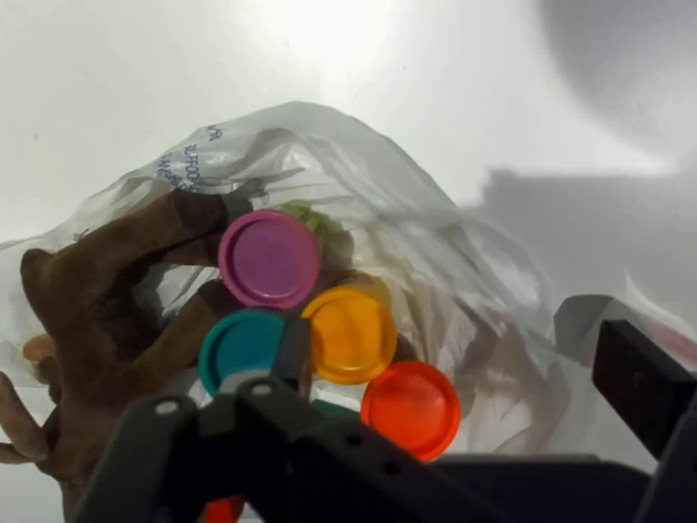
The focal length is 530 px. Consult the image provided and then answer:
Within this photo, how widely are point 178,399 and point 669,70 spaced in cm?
27.0

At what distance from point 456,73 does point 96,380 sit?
0.827ft

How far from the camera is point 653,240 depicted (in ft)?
0.931

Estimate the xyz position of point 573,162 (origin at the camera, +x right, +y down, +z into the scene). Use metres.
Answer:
(0.118, -0.052, 0.278)

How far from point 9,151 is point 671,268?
0.389m

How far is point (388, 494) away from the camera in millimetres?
79

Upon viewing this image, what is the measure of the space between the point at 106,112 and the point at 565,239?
269 mm

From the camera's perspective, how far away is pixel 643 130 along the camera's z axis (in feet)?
0.880

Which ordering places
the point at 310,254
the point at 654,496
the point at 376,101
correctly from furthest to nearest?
1. the point at 376,101
2. the point at 310,254
3. the point at 654,496

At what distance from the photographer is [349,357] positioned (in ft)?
0.893

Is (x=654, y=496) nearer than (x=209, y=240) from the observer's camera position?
Yes

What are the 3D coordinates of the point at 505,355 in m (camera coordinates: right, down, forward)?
(0.086, 0.052, 0.290)

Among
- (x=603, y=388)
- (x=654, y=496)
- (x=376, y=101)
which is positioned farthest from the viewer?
(x=376, y=101)

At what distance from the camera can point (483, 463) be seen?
9.6cm

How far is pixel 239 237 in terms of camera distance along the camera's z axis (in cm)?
26.4

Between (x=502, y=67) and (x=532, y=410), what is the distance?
0.171 metres

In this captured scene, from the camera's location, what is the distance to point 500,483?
0.089 metres

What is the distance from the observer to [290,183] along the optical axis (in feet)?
0.942

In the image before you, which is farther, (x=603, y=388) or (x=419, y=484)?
(x=603, y=388)

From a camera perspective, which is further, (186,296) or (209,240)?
(186,296)

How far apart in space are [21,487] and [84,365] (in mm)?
200

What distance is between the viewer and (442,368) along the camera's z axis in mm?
315

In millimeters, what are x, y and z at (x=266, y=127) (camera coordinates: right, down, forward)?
(-37, -59, 237)
